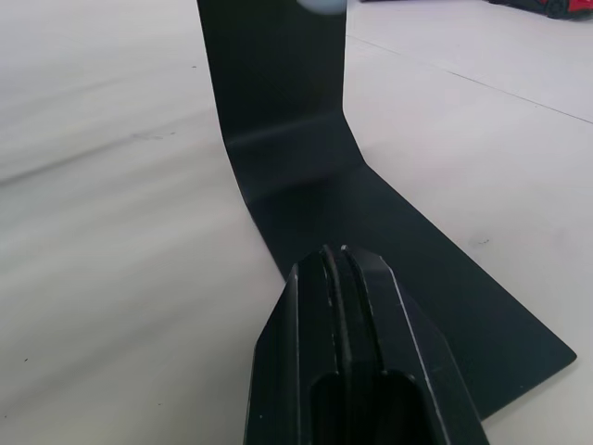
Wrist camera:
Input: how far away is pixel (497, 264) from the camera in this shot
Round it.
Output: 11 cm
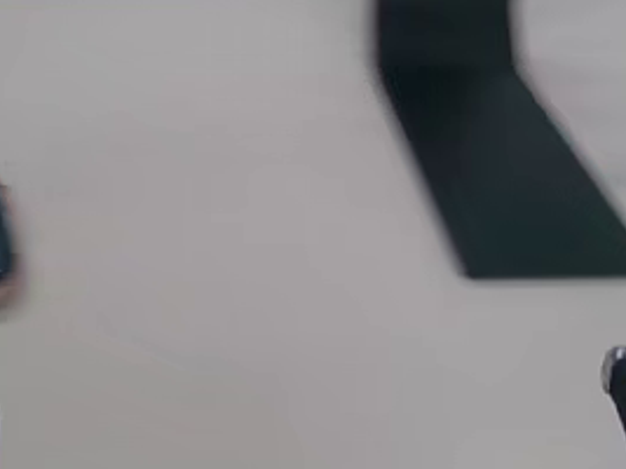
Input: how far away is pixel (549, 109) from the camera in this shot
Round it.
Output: 30 cm
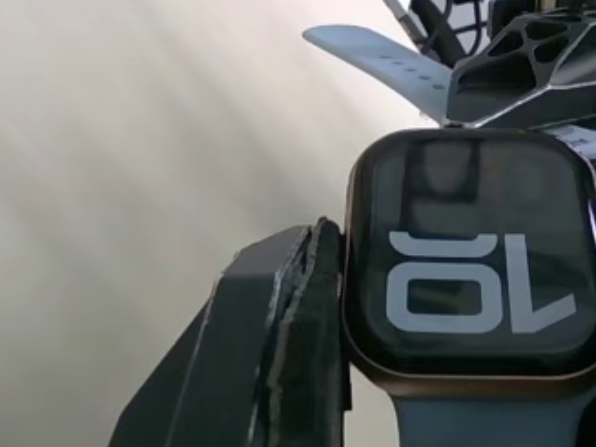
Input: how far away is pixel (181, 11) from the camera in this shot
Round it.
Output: 27 cm
